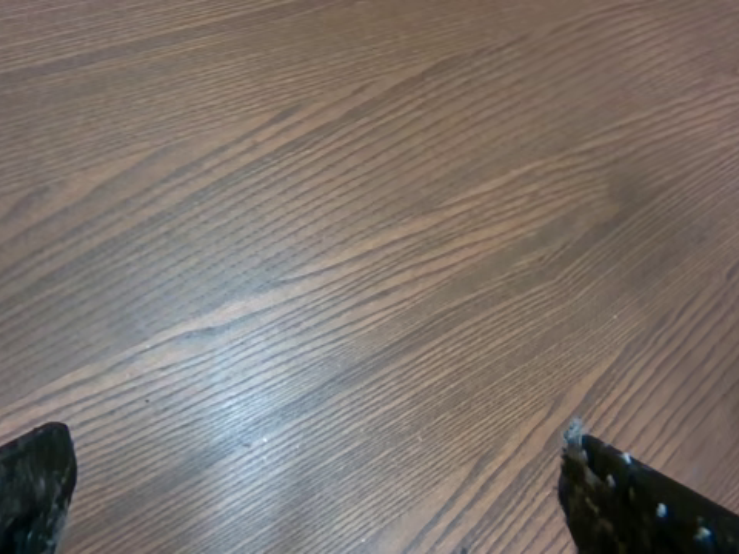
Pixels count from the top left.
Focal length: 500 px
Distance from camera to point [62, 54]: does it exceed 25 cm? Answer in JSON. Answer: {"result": true}
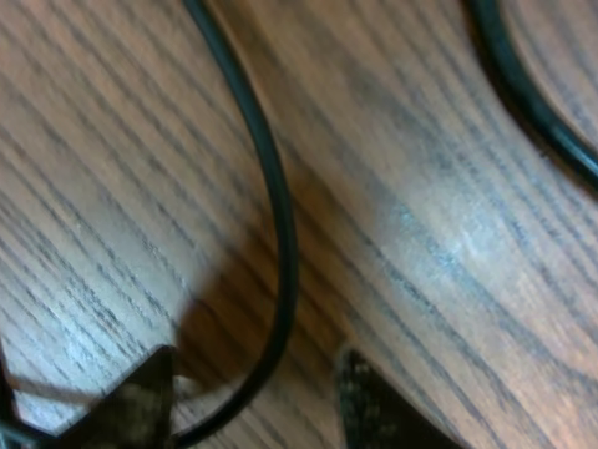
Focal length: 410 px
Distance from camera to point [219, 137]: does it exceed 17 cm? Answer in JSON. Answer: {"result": false}
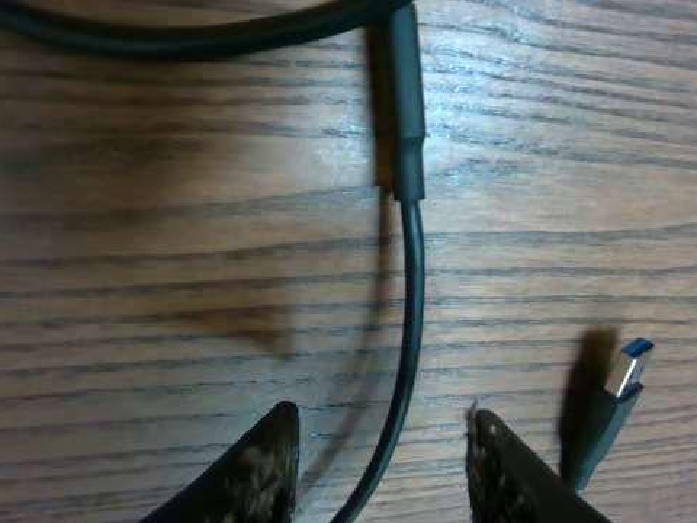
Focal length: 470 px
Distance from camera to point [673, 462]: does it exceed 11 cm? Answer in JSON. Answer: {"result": true}
